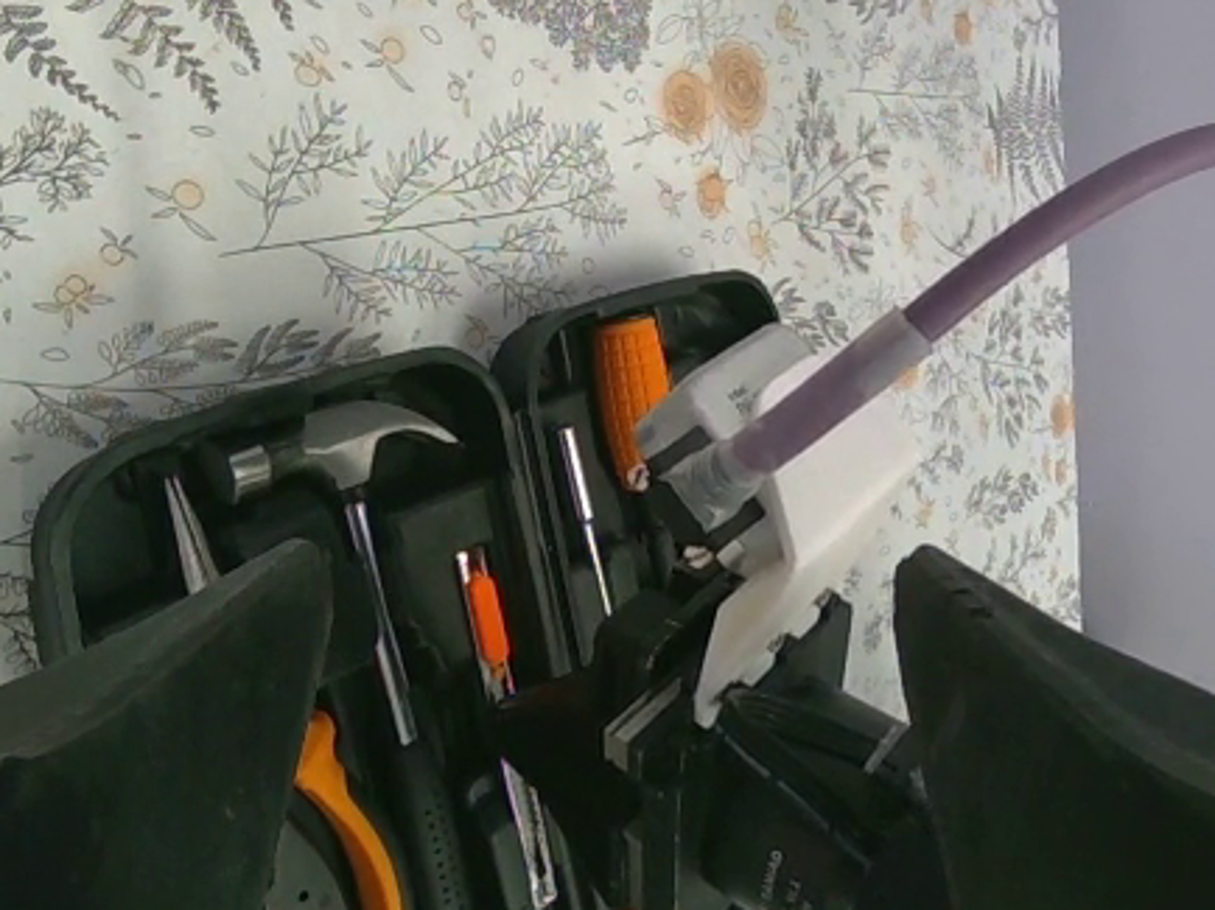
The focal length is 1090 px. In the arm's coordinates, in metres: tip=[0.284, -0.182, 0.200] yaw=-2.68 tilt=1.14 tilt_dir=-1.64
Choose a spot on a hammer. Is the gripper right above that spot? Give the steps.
Hammer: pixel (337, 443)
Going straight down, the gripper lands at: (89, 511)
Error right in the picture ≈ 0.063 m
Error up in the picture ≈ 0.017 m
Picture right, in the arm's axes = (cos(yaw), sin(yaw)) = (cos(-2.68), sin(-2.68)) = (-0.895, -0.445)
Picture up, in the arm's axes = (-sin(yaw), cos(yaw)) = (0.445, -0.895)
Move = error right × picture right + error up × picture up = 0.063 × (-0.895, -0.445) + 0.017 × (0.445, -0.895) = (-0.049, -0.043) m
Target = tip + move = (0.284, -0.182) + (-0.049, -0.043) = (0.235, -0.225) m
Distance to move = √((-0.049)² + (-0.043)²) = 0.065 m
Lined up (within 0.02 m)? 0.065 ≥ 0.02, so no
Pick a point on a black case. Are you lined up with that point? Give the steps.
Black case: pixel (488, 491)
Going straight down, the gripper lands at: (89, 511)
Error right in the picture ≈ 0.115 m
Error up in the picture ≈ 0.003 m
Picture right, in the arm's axes = (cos(yaw), sin(yaw)) = (cos(-2.68), sin(-2.68)) = (-0.895, -0.445)
Picture up, in the arm's axes = (-sin(yaw), cos(yaw)) = (0.445, -0.895)
Move = error right × picture right + error up × picture up = 0.115 × (-0.895, -0.445) + 0.003 × (0.445, -0.895) = (-0.102, -0.054) m
Target = tip + move = (0.284, -0.182) + (-0.102, -0.054) = (0.182, -0.236) m
Distance to move = √((-0.102)² + (-0.054)²) = 0.115 m
Lined up (within 0.02 m)? 0.115 ≥ 0.02, so no
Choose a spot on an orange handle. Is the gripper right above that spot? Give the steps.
Orange handle: pixel (631, 351)
Going straight down, the gripper lands at: (89, 511)
Error right in the picture ≈ 0.178 m
Error up in the picture ≈ 0.051 m
Picture right, in the arm's axes = (cos(yaw), sin(yaw)) = (cos(-2.68), sin(-2.68)) = (-0.895, -0.445)
Picture up, in the arm's axes = (-sin(yaw), cos(yaw)) = (0.445, -0.895)
Move = error right × picture right + error up × picture up = 0.178 × (-0.895, -0.445) + 0.051 × (0.445, -0.895) = (-0.137, -0.125) m
Target = tip + move = (0.284, -0.182) + (-0.137, -0.125) = (0.147, -0.307) m
Distance to move = √((-0.137)² + (-0.125)²) = 0.185 m
Lined up (within 0.02 m)? 0.185 ≥ 0.02, so no
